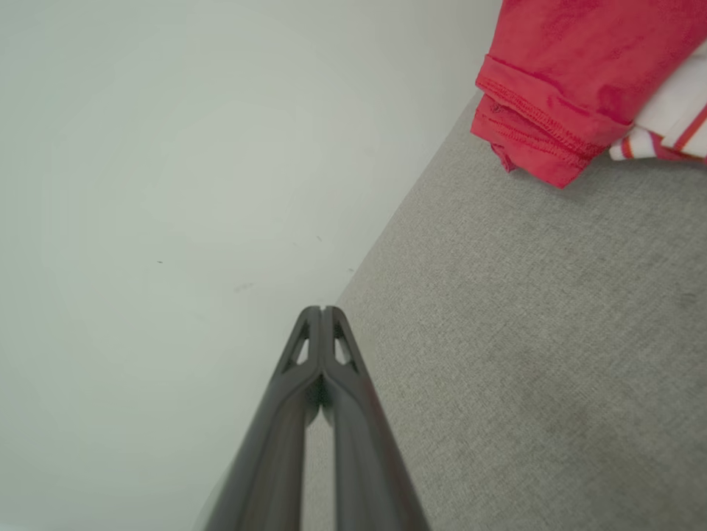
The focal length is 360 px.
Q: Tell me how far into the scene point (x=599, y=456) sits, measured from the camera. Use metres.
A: 0.138
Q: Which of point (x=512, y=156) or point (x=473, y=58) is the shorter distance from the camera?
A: point (x=512, y=156)
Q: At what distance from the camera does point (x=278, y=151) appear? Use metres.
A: 0.636
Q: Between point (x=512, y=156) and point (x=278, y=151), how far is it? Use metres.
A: 0.489
